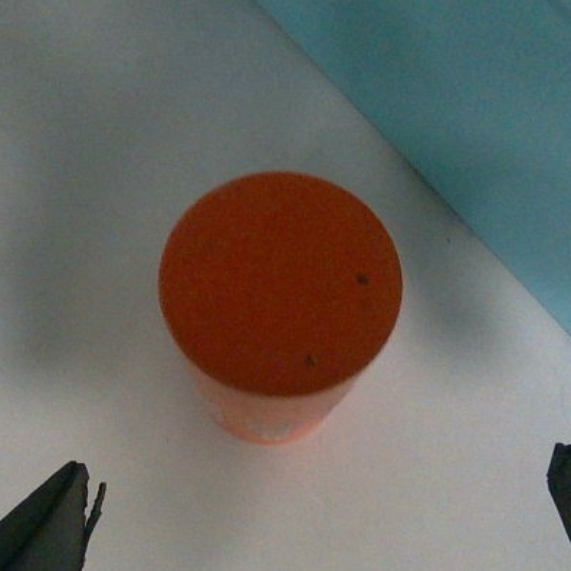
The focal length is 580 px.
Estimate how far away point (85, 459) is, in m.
0.17
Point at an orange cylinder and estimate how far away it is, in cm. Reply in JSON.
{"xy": [282, 273], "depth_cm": 10.4}
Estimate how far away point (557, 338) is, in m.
0.19
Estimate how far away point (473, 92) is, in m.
0.15
